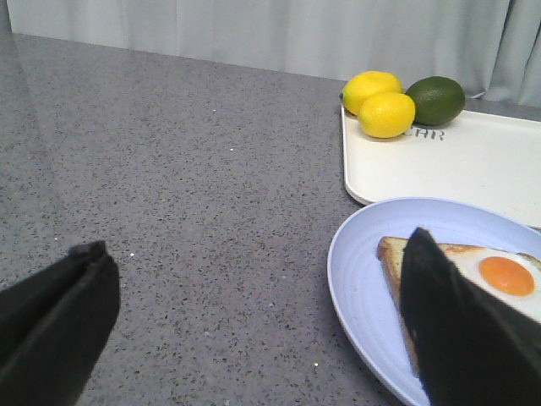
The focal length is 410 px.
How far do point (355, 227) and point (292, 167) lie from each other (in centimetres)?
13.5

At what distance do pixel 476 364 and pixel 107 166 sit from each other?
0.418 m

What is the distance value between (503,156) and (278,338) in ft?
1.354

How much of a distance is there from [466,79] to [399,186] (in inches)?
13.99

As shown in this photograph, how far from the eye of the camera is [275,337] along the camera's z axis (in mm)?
290

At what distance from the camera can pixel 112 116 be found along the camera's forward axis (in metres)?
0.524

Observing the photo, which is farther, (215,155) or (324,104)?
(324,104)

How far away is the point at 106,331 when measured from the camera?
0.304 ft

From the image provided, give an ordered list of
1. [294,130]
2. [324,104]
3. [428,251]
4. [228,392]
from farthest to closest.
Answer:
[324,104] → [294,130] → [228,392] → [428,251]

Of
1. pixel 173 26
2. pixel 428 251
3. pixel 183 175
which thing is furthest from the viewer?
pixel 173 26

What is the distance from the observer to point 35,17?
0.702m

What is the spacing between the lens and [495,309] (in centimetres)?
7.4

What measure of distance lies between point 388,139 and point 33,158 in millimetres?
417

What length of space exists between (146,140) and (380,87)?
30.7 centimetres

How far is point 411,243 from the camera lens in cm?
10.3

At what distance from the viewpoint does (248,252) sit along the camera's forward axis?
35.4cm

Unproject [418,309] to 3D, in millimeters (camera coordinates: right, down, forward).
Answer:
(34, 29, 96)

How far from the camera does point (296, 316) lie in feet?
1.005

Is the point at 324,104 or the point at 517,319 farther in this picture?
the point at 324,104

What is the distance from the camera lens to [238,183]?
0.436 m

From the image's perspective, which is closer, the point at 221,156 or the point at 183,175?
the point at 183,175

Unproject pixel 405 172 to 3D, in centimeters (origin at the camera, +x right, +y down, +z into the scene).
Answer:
(15.7, -1.4, 48.5)

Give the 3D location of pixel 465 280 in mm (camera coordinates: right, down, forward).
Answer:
(39, 19, 83)
